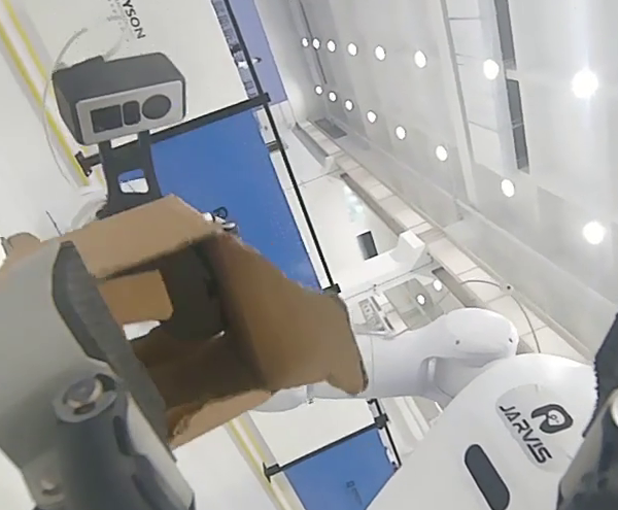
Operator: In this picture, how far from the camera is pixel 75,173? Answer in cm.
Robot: 288.5 centimeters.
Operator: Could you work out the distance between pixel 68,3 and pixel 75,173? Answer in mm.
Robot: 875 millimeters.
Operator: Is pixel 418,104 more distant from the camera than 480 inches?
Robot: No.
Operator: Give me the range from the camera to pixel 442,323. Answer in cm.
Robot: 66.4 centimeters.
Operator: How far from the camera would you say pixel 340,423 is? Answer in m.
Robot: 3.694 meters.
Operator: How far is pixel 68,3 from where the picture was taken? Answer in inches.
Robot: 102.8 inches.
